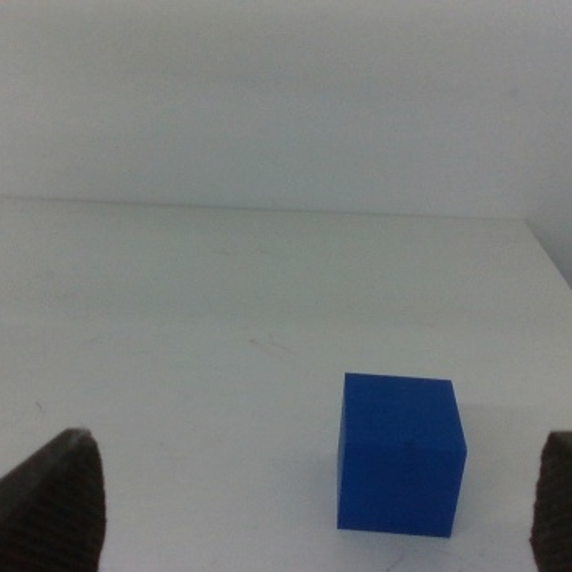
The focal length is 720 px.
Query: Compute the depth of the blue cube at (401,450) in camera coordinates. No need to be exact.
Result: Estimated at 29cm.
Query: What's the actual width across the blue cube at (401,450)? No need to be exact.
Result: I'd estimate 5cm.
